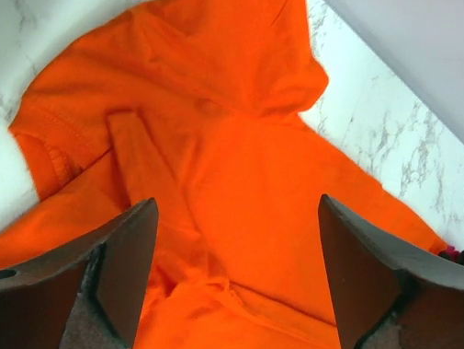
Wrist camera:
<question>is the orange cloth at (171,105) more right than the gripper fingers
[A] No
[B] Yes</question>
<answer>[A] No</answer>
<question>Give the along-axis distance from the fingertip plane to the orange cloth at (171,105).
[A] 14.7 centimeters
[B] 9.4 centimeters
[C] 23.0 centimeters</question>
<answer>[A] 14.7 centimeters</answer>
